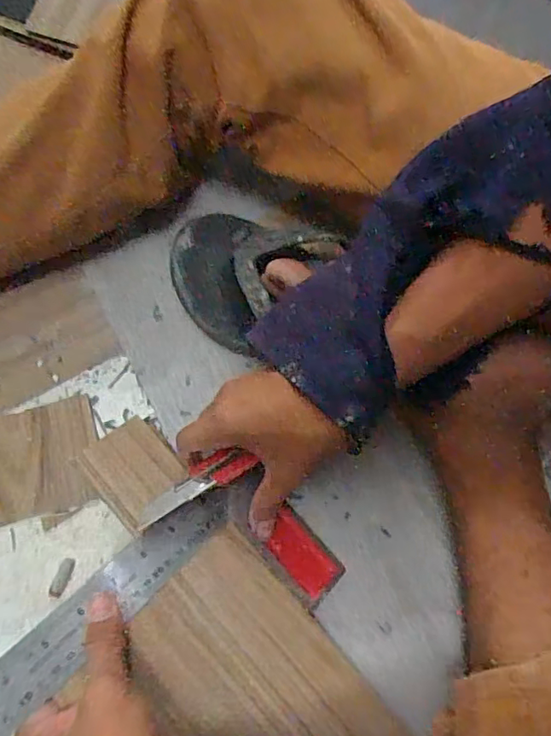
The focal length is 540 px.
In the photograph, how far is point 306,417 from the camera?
0.353 metres

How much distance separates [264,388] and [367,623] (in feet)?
0.672

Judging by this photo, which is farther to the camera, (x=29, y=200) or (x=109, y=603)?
(x=29, y=200)

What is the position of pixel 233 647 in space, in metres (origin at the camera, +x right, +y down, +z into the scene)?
(-0.029, 0.189, 0.366)

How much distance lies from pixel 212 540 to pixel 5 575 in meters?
0.174

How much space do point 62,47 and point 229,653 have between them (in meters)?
0.541

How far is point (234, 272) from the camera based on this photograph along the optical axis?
426mm

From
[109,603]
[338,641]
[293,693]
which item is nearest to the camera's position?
[109,603]

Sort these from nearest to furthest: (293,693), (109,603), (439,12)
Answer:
(109,603), (293,693), (439,12)

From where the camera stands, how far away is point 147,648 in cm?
34.6

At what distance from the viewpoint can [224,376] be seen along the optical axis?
1.486 ft

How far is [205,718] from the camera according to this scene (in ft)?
1.119

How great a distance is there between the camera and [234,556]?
15.40 inches

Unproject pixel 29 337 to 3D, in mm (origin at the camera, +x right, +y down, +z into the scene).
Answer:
(-207, -25, 455)

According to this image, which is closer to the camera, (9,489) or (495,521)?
(495,521)

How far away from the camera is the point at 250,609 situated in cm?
38.2

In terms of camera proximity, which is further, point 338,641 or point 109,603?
point 338,641

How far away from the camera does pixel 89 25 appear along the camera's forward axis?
0.502 m

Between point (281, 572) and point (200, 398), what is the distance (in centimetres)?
15.0

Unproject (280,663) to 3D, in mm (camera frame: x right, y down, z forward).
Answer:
(3, 205, 375)

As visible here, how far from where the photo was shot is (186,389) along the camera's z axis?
0.447 metres

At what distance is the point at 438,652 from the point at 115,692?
24.0cm

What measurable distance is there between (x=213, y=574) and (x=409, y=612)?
15.9 centimetres
